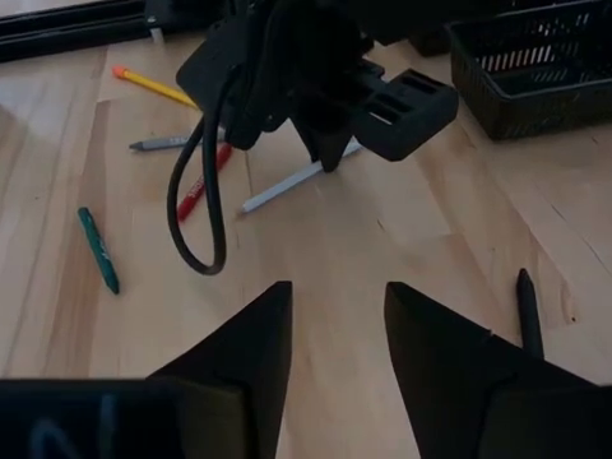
Tell me the distance from the viewpoint to the spot at pixel 42,315. Give it in cm. Answer: 26.9 cm
which one is more distant the spot at pixel 10,338 or the spot at pixel 584,372 Answer: the spot at pixel 10,338
The spot at pixel 545,311 — depth? Give it in cm. Answer: 24.5 cm
Is the spot at pixel 70,97 or the spot at pixel 434,375 the nearer one? Answer: the spot at pixel 434,375
Compute the depth of the spot at pixel 264,59 in camera coordinates. Give it in cm. Answer: 20.7 cm
If you measured straight from the spot at pixel 264,59 to the spot at pixel 10,338 with a ruler, what would you get? Give it in cm. Answer: 23.4 cm
Next, the distance between the spot at pixel 545,311 and the spot at pixel 70,97. Give it in cm. Answer: 46.3 cm
